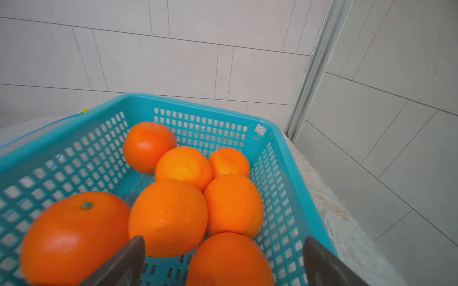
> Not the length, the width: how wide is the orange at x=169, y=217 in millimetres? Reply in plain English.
Best guess: 70 mm.
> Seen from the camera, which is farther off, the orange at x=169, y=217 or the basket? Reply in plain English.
The basket is further.
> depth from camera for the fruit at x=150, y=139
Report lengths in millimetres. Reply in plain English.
I'd say 219 mm.
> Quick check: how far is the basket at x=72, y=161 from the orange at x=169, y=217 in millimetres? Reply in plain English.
Around 138 mm, point to point.
